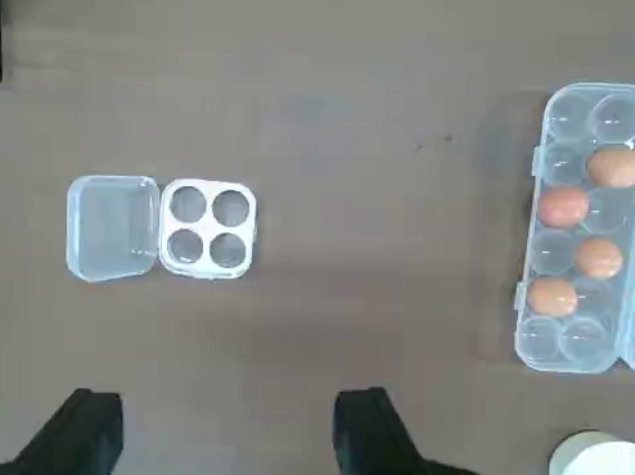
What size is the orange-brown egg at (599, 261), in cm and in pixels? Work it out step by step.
Physical size ~ 4.1 cm
Opposite edges: (599, 238), (599, 277)
Size in the image = 277 - 238 = 39 px
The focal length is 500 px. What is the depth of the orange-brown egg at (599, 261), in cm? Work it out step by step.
Distance = focal length * physical size / size in the image = 500 * 4.1 / 39 = 52.6 cm
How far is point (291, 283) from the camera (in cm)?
57.3
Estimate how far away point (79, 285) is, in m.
0.584
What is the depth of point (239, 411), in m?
0.598
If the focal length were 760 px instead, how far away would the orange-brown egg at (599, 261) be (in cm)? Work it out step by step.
Distance = focal length * physical size / size in the image = 760 * 4.1 / 39 = 79.9 cm
